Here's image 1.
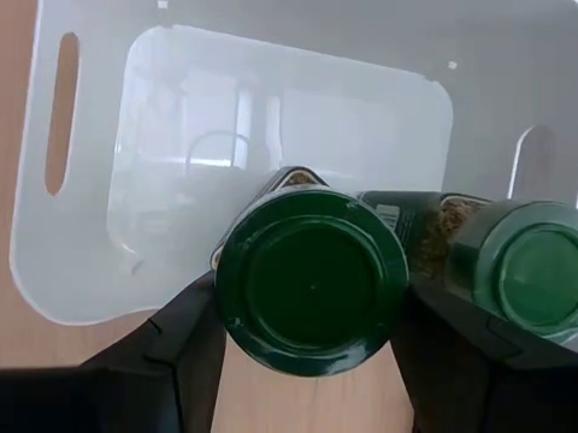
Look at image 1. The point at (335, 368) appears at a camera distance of 3.5 inches.
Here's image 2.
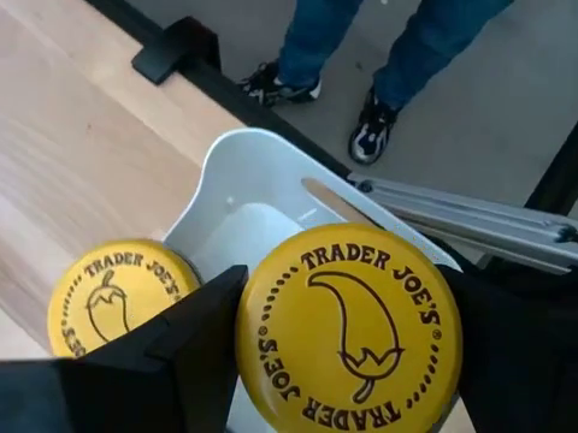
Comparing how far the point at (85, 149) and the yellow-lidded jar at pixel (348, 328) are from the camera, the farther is the point at (85, 149).
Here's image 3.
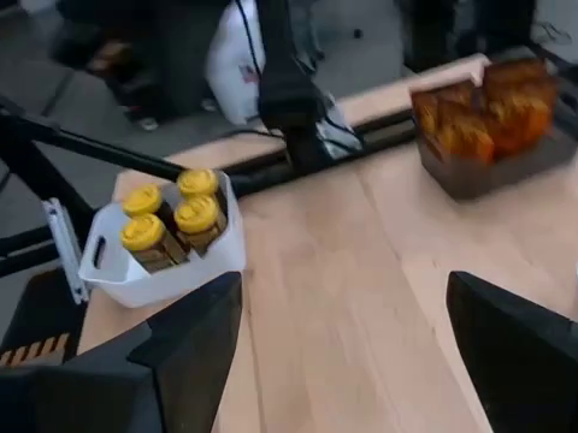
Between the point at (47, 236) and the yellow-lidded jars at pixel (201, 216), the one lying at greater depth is the point at (47, 236).
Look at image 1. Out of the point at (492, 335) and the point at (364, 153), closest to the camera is the point at (492, 335).
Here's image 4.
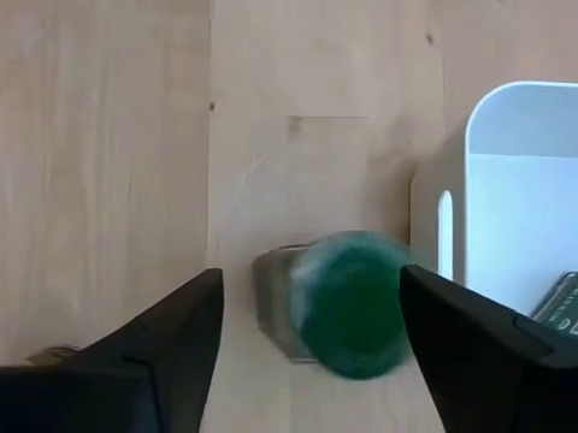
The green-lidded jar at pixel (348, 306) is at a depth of 4.5 inches.
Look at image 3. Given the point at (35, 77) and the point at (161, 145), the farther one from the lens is the point at (35, 77).
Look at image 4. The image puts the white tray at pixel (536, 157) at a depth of 9.1 inches.
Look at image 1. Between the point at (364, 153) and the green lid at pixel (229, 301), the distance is 5.9 inches.
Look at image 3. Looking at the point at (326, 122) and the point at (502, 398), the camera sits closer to the point at (502, 398).
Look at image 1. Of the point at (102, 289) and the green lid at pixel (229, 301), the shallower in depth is the green lid at pixel (229, 301).
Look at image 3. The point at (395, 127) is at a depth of 24.5 inches.
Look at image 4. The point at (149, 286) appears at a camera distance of 8.6 inches.
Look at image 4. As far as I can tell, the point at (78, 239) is 8.7 inches from the camera.
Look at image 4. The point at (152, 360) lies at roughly 2.3 inches from the camera.
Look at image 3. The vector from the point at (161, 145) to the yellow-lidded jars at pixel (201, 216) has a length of 83.4 inches.
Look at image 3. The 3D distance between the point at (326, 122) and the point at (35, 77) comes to 153.9 inches.
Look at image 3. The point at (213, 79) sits 90.6 inches from the camera.
